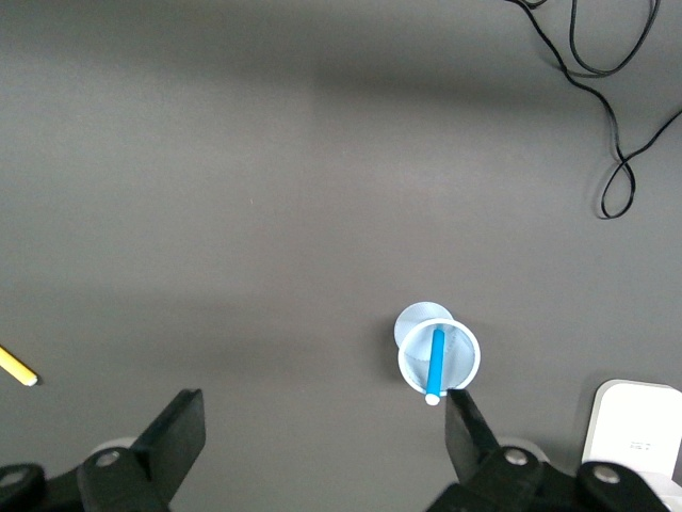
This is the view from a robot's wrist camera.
### Give me the range from the camera to point (59, 240).
About 53.8 centimetres.

### Give me the range from the camera to point (626, 301).
About 54.7 centimetres.

### Give me the range from the camera to point (601, 404).
About 55.6 centimetres.

### Give me the range from the camera to point (198, 245).
About 53.8 centimetres.

### Give me the range from the camera to point (42, 317).
About 55.2 centimetres.

### Give me the range from the camera to point (504, 158).
About 52.3 centimetres.

### the depth at point (99, 465)?
I'd estimate 10.2 centimetres.

